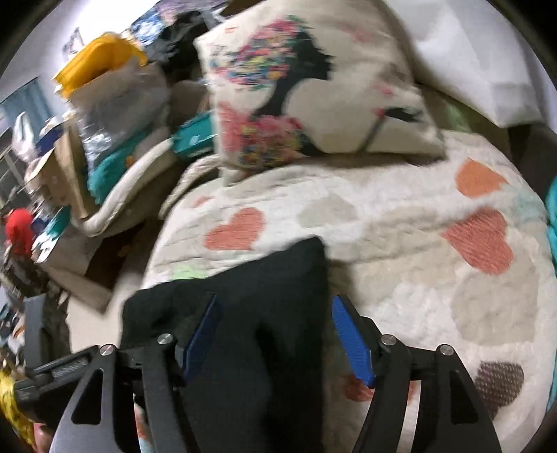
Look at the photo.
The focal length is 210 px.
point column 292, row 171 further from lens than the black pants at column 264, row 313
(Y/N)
Y
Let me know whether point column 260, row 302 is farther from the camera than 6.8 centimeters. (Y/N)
Y
